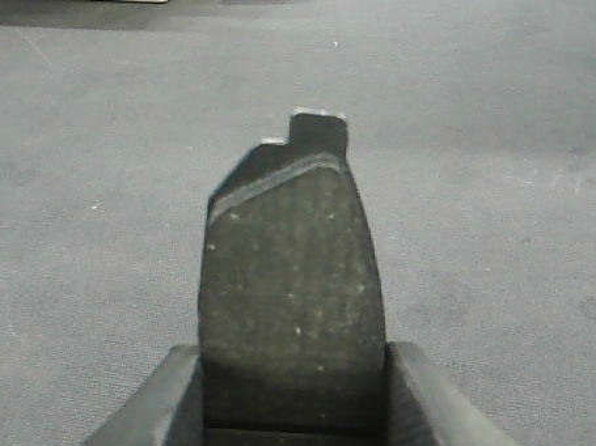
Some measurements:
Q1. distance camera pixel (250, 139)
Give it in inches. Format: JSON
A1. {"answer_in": 26.2}

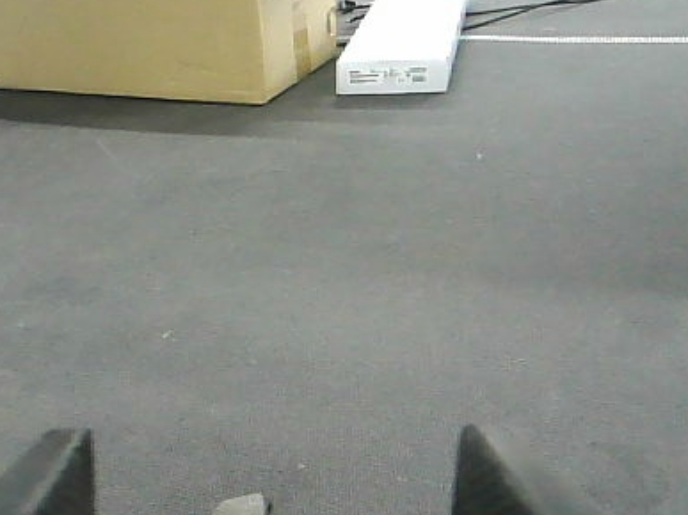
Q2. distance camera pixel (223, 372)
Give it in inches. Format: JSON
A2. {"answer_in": 23.1}

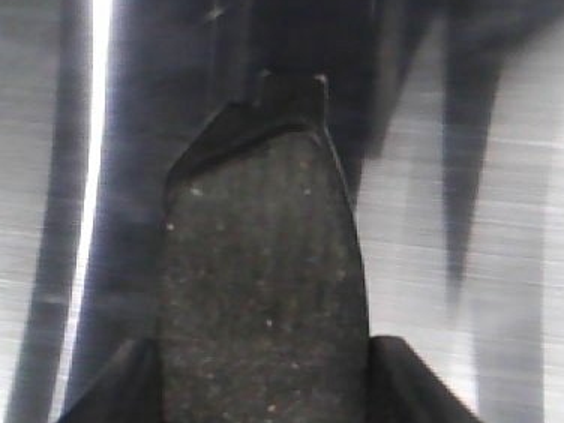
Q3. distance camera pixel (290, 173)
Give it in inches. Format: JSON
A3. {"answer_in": 4.3}

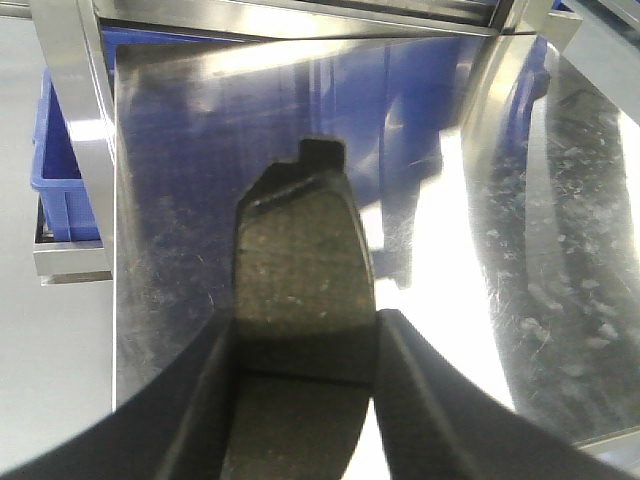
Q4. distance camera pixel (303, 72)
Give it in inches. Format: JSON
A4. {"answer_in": 23.8}

